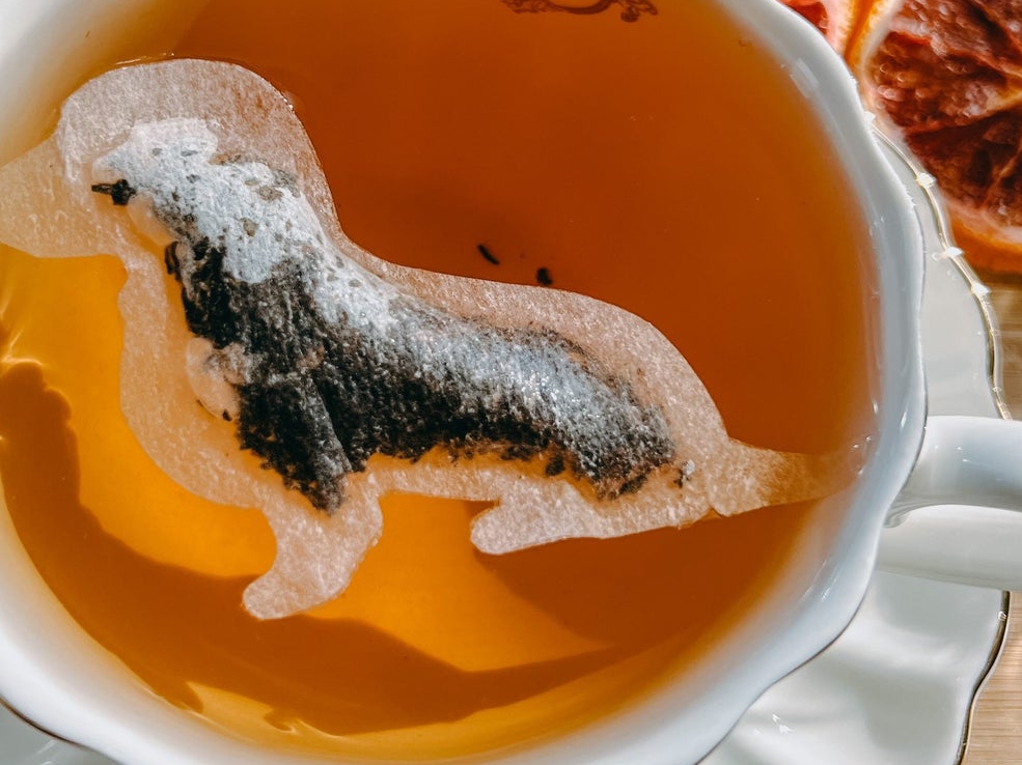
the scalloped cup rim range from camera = 23 centimetres
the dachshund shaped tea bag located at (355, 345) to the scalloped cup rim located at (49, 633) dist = 4 centimetres
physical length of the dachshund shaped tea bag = 9 centimetres
